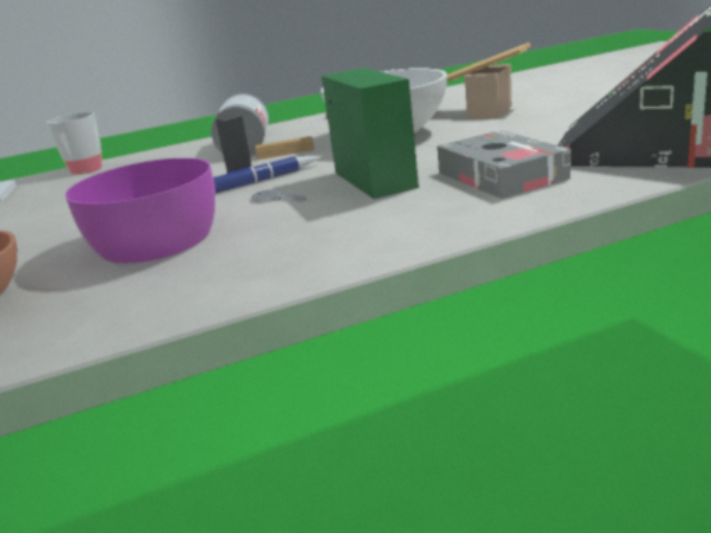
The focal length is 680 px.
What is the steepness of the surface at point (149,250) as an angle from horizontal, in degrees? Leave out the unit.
66
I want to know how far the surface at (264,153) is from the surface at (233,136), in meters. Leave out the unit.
0.08
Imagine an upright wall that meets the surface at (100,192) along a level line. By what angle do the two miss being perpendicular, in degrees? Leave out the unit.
86
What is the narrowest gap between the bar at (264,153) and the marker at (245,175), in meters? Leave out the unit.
0.06
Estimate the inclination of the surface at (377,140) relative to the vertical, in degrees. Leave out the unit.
0
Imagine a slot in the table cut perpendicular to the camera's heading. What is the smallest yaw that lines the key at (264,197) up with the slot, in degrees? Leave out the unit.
39
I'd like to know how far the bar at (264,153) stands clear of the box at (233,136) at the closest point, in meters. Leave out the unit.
0.05
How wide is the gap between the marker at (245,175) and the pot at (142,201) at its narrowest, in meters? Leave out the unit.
0.05
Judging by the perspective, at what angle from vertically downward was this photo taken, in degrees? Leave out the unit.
66
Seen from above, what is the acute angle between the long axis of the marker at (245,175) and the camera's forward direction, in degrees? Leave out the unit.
65
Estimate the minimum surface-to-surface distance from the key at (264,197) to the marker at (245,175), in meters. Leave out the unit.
0.03
